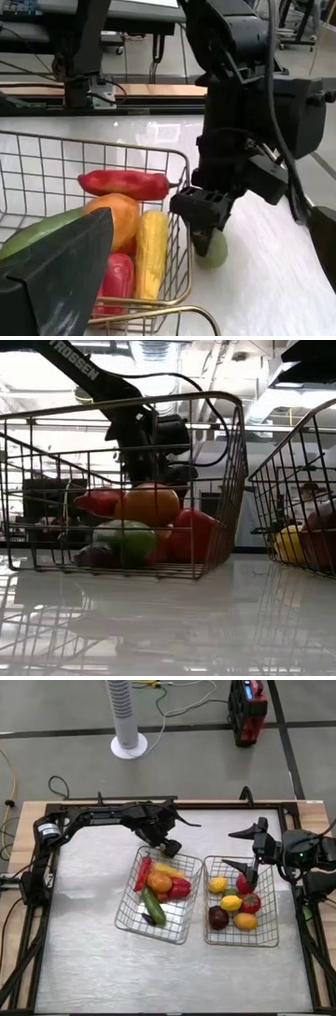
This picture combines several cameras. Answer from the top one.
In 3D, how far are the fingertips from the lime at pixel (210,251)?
approximately 306 mm

